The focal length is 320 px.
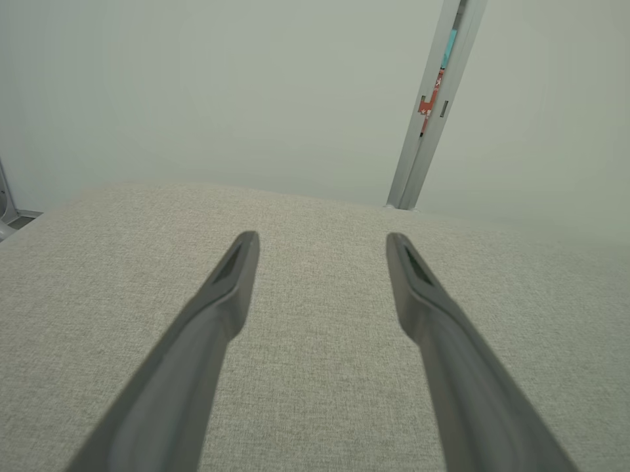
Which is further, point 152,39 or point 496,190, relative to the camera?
point 496,190

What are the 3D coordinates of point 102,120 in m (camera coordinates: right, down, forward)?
(-0.479, -0.259, 0.694)

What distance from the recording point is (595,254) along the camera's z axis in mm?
452

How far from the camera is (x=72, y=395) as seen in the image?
0.185m

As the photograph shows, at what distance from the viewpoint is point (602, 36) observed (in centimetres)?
59.8

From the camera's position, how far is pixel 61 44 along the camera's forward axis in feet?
2.011

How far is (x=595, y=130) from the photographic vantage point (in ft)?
2.272

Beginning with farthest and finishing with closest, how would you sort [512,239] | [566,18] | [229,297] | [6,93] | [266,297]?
[6,93] > [566,18] > [512,239] > [266,297] > [229,297]

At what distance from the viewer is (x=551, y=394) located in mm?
232

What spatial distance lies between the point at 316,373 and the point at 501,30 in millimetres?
723

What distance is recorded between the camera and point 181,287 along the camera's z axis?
0.268 meters

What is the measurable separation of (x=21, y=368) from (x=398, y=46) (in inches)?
28.25

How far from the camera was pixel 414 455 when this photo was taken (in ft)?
0.618

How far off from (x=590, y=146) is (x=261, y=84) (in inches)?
29.66

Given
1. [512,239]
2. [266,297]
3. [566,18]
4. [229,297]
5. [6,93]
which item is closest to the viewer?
[229,297]

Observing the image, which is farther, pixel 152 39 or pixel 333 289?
pixel 152 39

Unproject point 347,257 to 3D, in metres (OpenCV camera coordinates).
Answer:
(0.034, 0.022, 0.335)

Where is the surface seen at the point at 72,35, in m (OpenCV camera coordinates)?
(-0.490, -0.405, 0.605)

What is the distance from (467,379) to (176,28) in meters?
0.757

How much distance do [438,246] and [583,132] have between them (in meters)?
0.604

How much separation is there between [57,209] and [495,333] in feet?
1.591

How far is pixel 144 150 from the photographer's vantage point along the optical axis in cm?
72.8
